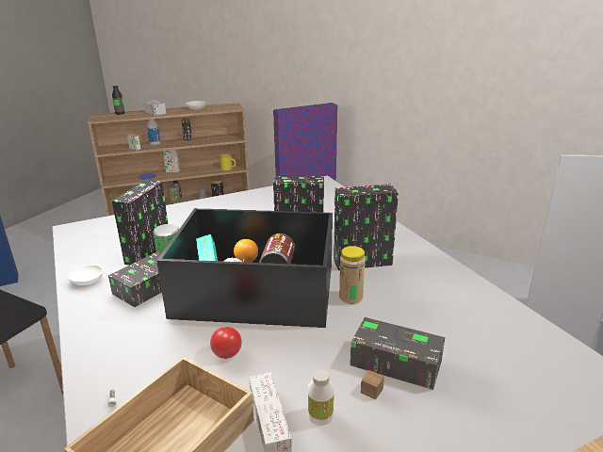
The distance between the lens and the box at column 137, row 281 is one hundred twenty-eight centimetres.
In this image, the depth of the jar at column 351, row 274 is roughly one hundred twenty-four centimetres.
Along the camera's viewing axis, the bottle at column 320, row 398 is ninety-one centimetres out.
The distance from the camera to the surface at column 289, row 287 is one hundred sixteen centimetres.
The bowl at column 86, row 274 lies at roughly one hundred forty-two centimetres from the camera.
